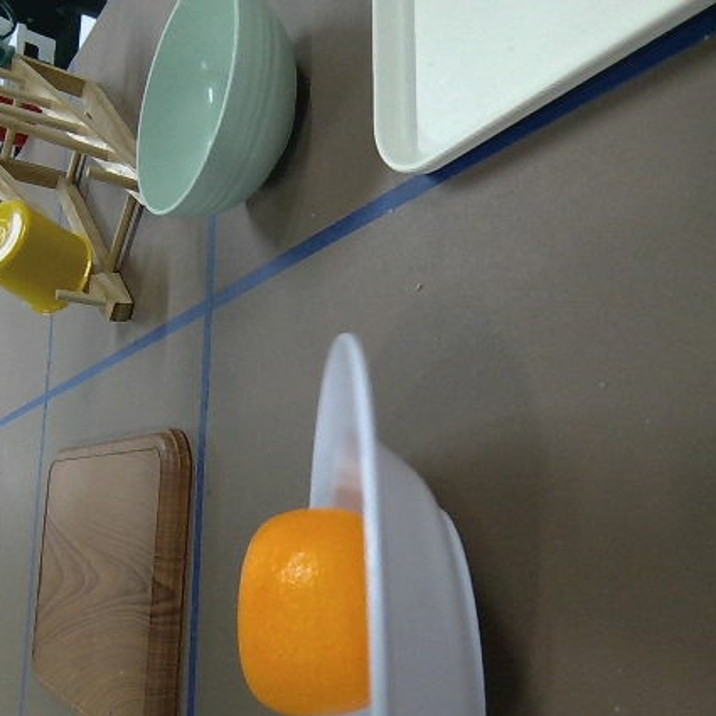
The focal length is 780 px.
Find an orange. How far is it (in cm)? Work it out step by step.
Location: (302, 614)
Endpoints: (297, 511), (306, 715)
Size in the image = sqrt((306 - 297)^2 + (715 - 511)^2) = 204 px
Actual size: about 6.8 cm
Depth = focal length * actual size / size in the image = 780 * 6.8 / 204 = 26.0 cm
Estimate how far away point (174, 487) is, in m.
0.500
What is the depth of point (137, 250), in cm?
63.9
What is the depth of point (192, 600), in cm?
47.9
